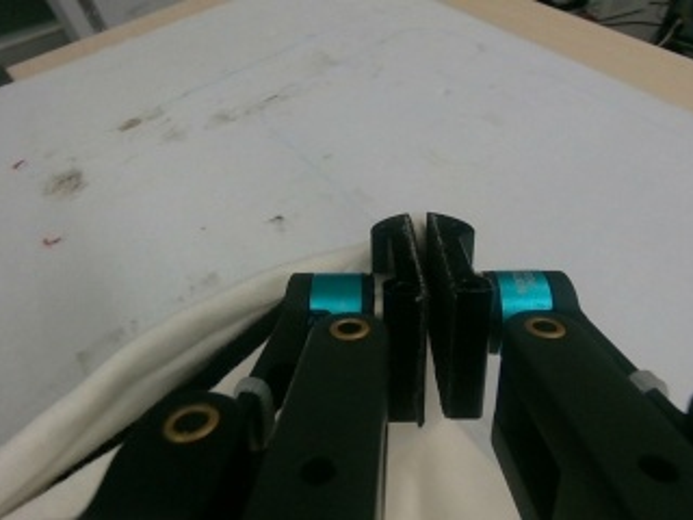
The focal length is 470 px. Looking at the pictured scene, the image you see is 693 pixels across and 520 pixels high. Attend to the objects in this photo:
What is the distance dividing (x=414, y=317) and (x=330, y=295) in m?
0.02

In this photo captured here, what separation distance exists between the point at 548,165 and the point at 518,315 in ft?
0.72

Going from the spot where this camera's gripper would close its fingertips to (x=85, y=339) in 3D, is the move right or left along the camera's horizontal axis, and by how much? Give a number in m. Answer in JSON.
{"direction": "left", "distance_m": 0.144}

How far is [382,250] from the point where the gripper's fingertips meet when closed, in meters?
0.01

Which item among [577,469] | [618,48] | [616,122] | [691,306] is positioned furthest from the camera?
[618,48]

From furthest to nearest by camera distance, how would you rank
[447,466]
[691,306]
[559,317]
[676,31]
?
[676,31] → [691,306] → [447,466] → [559,317]

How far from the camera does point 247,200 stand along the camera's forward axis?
287 mm

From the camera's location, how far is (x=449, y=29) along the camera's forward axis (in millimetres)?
387

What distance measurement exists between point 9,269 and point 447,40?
1.130 ft

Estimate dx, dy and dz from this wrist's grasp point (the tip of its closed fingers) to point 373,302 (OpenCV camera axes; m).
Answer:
(-0.010, 0.002, -0.021)

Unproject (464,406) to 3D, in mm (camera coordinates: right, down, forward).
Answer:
(23, 28, 89)

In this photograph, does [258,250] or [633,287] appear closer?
[633,287]

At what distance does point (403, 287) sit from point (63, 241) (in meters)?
0.27

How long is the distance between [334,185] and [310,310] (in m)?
0.20

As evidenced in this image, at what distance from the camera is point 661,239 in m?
0.23

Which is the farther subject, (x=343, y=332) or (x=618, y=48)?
(x=618, y=48)

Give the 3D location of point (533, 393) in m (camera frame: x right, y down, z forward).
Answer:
(0.026, 0.019, 0.065)

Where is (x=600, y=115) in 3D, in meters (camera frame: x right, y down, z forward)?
(0.162, -0.092, 0.290)

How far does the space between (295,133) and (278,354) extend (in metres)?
0.27

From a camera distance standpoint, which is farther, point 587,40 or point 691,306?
point 587,40

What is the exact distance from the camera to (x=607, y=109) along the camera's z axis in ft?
0.96

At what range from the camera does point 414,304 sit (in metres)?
0.08

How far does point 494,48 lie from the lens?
1.176 ft

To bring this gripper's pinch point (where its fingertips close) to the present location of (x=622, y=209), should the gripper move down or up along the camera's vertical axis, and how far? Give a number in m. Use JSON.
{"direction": "up", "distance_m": 0.033}

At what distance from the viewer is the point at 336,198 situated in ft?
0.91

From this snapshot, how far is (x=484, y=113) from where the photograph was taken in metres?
0.31

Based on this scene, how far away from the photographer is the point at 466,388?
3.46 inches
